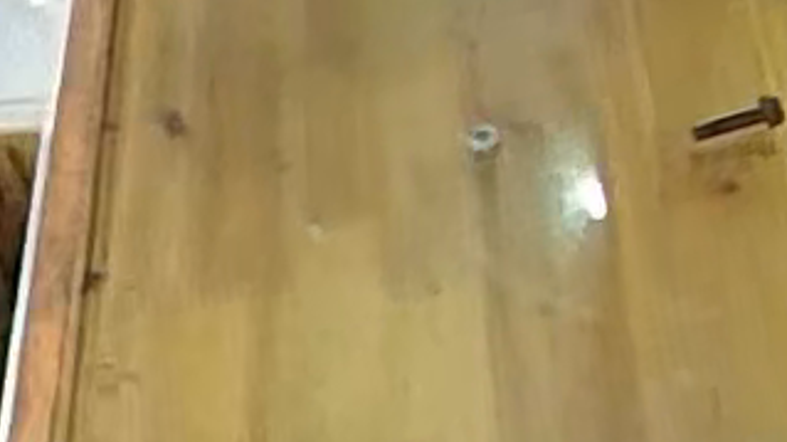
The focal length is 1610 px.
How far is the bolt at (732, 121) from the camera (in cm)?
55.0
